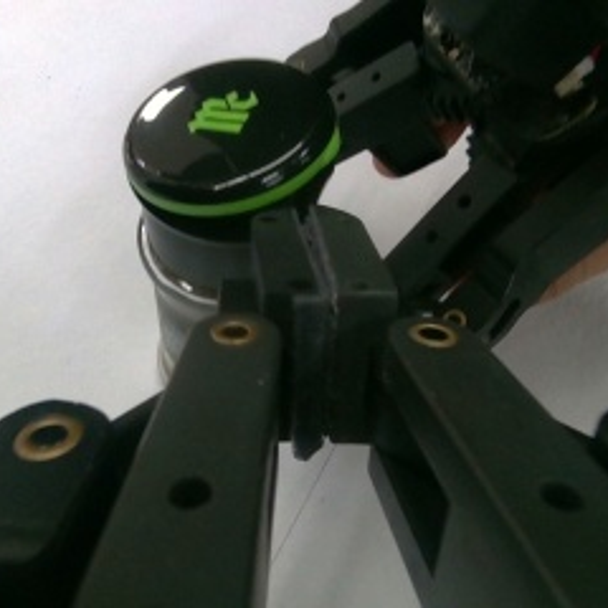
What gripper opening do I need for the glossy black lid? No need to be exact.
Answer:
0.04 metres
From this vantage point, how far off is the glossy black lid? No need to be exact.
Answer:
0.10 metres
